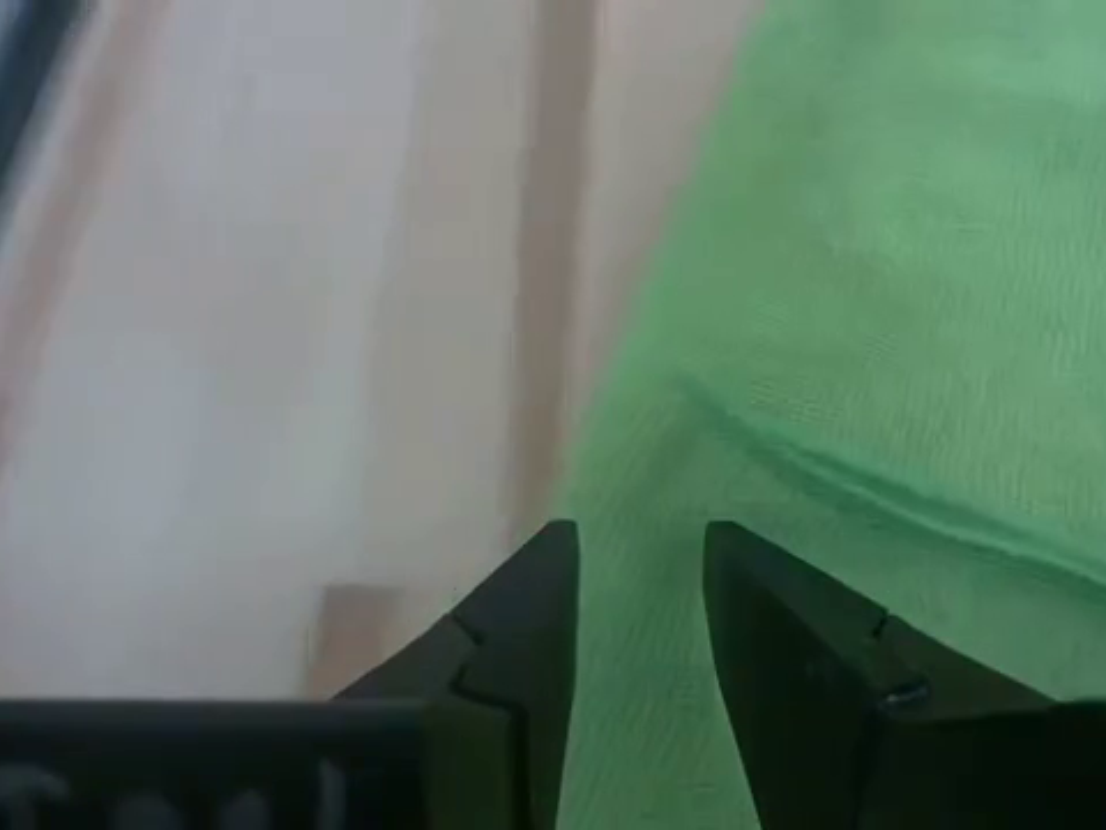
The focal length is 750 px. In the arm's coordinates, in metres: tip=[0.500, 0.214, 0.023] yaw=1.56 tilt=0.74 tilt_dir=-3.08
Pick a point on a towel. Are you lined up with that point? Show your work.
Towel: pixel (936, 346)
Spot straight below the gripper: (636, 580)
Gap right in the picture ≈ 0.061 m
Gap up in the picture ≈ 0.045 m
Picture right, in the arm's axes = (cos(yaw), sin(yaw)) = (cos(1.56), sin(1.56)) = (0.011, 1.000)
Picture up, in the arm's axes = (-sin(yaw), cos(yaw)) = (-1.000, 0.011)
Move = gap right · picture right + gap up · picture up = 0.061 · (0.011, 1.000) + 0.045 · (-1.000, 0.011) = (-0.044, 0.061) m
New position = tip + move = (0.500, 0.214) + (-0.044, 0.061) = (0.456, 0.275) m
Length of the move = √((-0.044)² + 0.061²) = 0.075 m
Lined up (within 0.02 m)? 0.075 ≥ 0.02, so no
